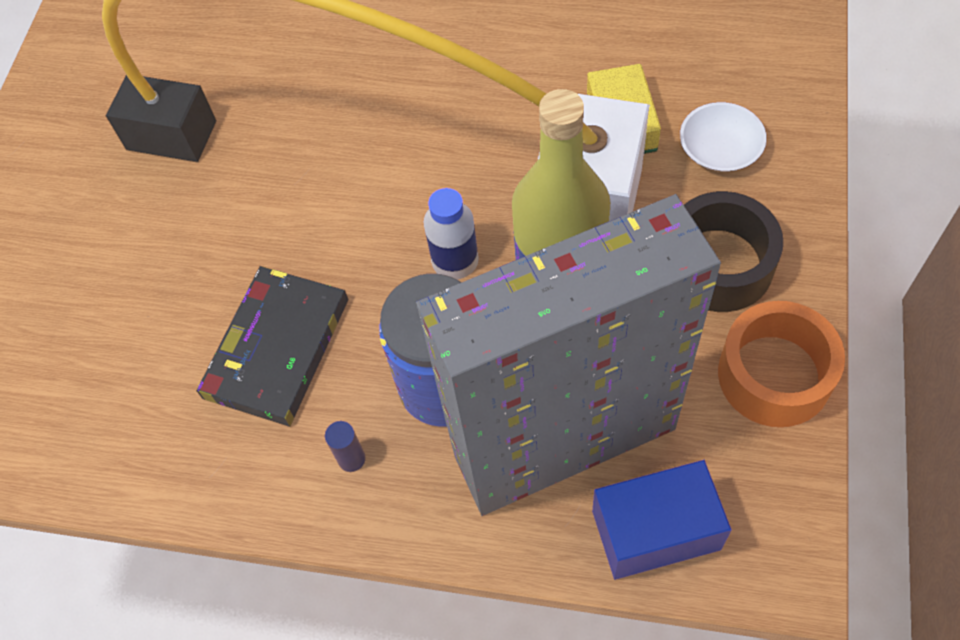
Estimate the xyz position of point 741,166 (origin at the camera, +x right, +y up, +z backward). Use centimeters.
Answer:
(25.2, 14.8, -100.1)

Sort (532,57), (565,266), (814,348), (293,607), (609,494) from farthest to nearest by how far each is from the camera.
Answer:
1. (293,607)
2. (532,57)
3. (814,348)
4. (609,494)
5. (565,266)

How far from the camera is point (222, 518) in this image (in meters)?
0.90

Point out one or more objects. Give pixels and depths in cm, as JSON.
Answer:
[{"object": "box", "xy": [570, 351], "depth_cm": 67.1}]

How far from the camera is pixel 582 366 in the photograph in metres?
0.70

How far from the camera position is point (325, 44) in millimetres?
1140

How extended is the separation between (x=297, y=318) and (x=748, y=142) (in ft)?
1.56

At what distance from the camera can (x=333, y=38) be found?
3.749ft

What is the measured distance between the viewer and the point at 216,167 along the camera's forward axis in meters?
1.07

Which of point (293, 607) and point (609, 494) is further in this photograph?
point (293, 607)

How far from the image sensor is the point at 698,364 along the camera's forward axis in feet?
3.06

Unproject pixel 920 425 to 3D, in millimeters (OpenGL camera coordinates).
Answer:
(655, -157, -1547)

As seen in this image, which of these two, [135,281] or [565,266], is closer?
[565,266]

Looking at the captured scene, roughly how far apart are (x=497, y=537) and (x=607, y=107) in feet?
1.29

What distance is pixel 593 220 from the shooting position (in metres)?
0.78

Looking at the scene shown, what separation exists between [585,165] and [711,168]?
0.941ft

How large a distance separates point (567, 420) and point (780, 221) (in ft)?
1.17

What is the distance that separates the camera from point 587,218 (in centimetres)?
77.5
